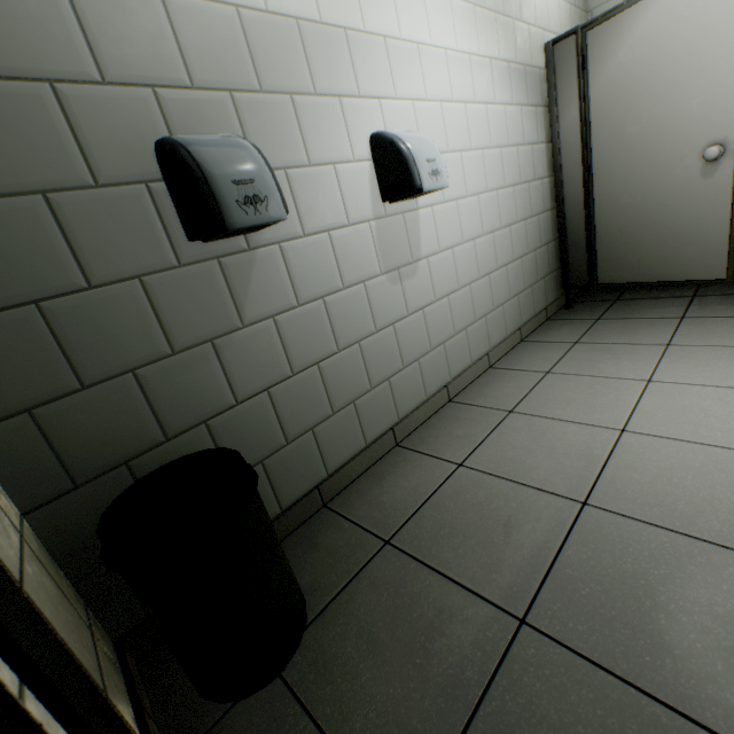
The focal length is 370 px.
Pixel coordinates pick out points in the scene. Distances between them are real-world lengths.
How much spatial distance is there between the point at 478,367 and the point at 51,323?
215cm

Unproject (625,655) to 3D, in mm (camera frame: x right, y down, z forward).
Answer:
(604, 673, 856)

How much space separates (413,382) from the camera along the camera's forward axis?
201 cm

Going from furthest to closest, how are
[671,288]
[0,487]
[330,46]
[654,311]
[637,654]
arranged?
[671,288] → [654,311] → [330,46] → [0,487] → [637,654]

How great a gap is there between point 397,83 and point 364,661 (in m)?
2.29

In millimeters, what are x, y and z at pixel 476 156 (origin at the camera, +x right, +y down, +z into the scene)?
(674, -1295, 2258)

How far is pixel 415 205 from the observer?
75.3 inches

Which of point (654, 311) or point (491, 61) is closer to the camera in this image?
point (491, 61)

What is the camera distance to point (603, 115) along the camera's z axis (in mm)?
2557

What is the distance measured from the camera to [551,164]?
300 centimetres

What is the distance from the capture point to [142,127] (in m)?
1.07

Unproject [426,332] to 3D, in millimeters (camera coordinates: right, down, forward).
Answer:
(330, -195, 2049)

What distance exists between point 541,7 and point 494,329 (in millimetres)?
2405

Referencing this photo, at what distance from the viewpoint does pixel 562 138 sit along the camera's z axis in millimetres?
2781

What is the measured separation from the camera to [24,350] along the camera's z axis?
938 mm

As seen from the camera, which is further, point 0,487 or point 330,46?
point 330,46

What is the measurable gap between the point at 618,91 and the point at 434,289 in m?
1.95

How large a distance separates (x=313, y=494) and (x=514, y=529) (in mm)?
800

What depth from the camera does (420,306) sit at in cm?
200

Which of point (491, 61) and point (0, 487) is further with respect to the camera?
point (491, 61)

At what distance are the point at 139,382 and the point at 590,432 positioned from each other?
5.81 feet

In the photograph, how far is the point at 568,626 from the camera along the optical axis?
0.94 meters

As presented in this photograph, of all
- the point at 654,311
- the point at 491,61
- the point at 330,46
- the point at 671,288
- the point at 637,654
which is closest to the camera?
the point at 637,654
